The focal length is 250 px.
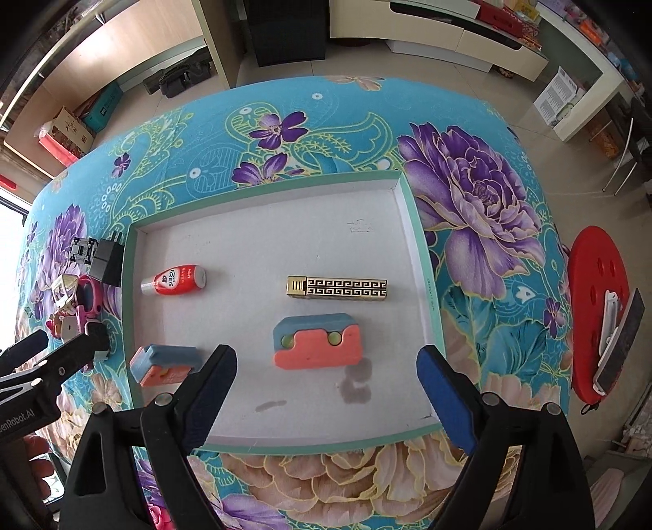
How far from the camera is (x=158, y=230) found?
0.769 feet

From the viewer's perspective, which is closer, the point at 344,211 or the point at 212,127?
the point at 344,211

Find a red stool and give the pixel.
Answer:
[597,314]

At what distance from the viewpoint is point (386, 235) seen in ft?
0.74

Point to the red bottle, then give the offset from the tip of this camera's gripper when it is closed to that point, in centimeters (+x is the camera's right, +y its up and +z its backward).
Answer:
(175, 281), offset (-14.0, 3.6, -7.2)

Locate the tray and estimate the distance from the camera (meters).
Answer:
(414,222), 0.206 meters

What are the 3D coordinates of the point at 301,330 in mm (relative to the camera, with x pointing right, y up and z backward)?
(-19, -39, -192)

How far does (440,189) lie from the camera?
231 mm

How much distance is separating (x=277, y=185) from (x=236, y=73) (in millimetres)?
1087

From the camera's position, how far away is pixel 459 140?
0.787ft

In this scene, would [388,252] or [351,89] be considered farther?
[351,89]

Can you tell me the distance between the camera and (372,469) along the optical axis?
18.4 centimetres

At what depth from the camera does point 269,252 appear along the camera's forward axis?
22.5cm

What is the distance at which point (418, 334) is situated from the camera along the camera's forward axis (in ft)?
0.68

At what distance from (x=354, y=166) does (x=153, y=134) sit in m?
0.29

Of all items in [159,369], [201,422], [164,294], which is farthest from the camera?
[164,294]

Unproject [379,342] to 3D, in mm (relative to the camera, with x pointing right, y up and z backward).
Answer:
(47, -54, -208)

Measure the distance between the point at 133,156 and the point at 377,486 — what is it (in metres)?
0.51

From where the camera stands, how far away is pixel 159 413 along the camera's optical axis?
60 millimetres

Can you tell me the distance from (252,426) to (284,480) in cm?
6.8
